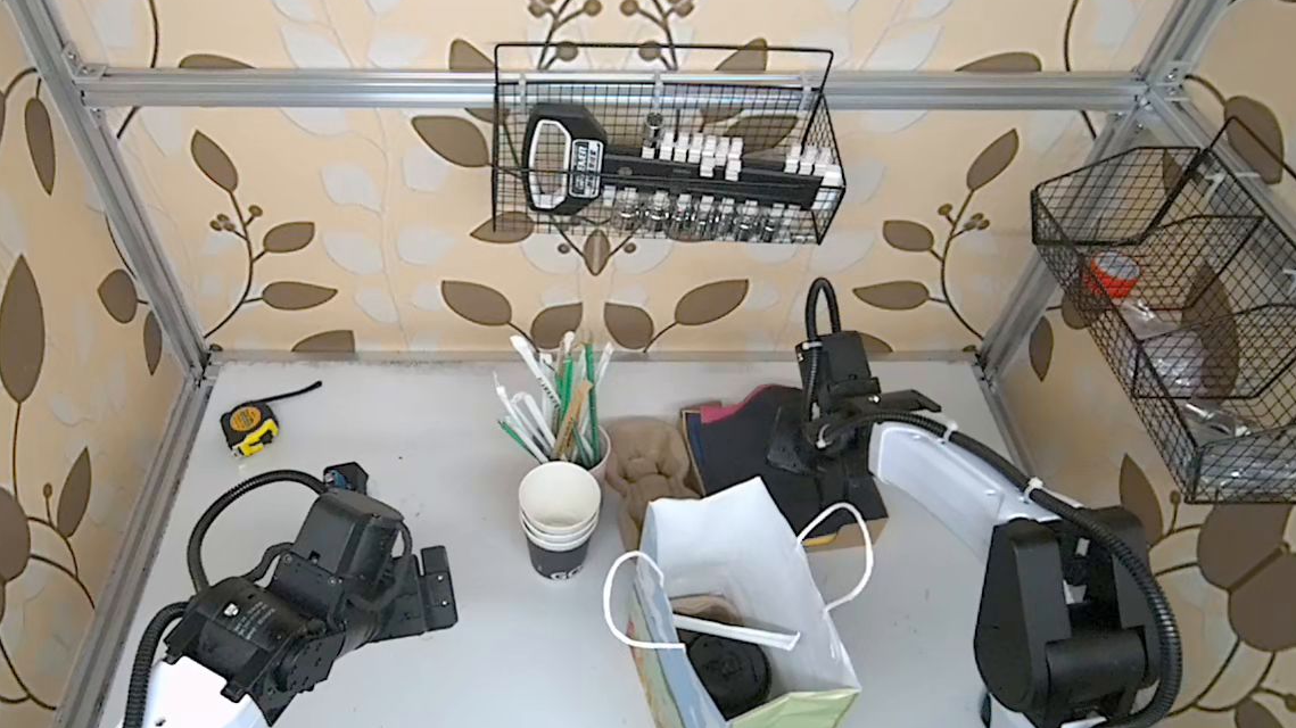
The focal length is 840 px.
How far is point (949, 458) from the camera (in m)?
0.636
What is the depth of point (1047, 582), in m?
0.529
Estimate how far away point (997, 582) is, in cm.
54.6
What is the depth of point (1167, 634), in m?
0.469
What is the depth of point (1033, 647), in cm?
52.5
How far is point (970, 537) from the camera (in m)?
0.597
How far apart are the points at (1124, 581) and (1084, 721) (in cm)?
9.9
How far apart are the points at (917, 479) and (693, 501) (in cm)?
18.6
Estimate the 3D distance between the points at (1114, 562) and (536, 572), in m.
0.595
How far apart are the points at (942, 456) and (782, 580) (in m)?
0.185
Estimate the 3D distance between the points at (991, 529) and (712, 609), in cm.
39.7
